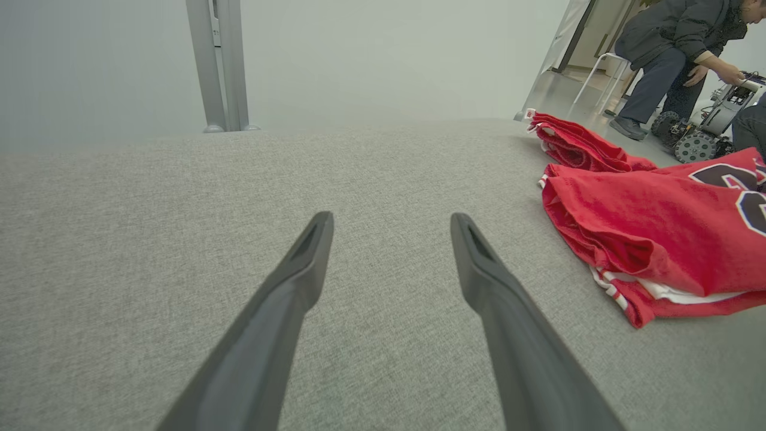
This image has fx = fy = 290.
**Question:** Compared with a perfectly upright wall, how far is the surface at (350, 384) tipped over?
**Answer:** Roughly 90°

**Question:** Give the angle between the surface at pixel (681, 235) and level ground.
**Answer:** Roughly 50°

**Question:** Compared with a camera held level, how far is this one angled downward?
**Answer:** Roughly 39°

